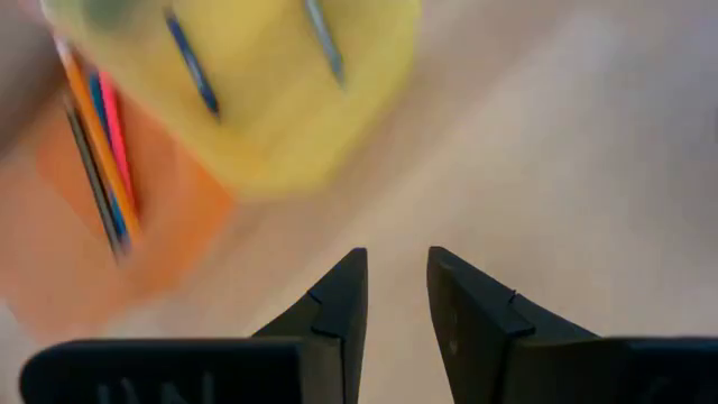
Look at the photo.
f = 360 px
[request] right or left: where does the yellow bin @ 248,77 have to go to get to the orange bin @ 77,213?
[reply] left
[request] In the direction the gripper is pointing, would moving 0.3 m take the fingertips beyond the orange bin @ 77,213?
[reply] yes
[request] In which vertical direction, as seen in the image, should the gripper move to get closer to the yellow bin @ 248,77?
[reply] up
